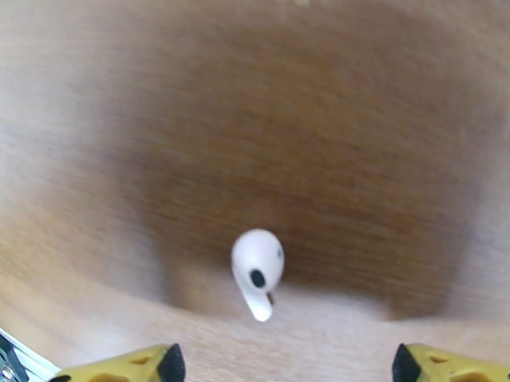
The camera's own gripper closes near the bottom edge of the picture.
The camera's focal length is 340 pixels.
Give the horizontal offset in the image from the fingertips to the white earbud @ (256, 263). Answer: 1.2 centimeters left
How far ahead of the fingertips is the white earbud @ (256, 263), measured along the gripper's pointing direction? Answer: 0.9 centimeters
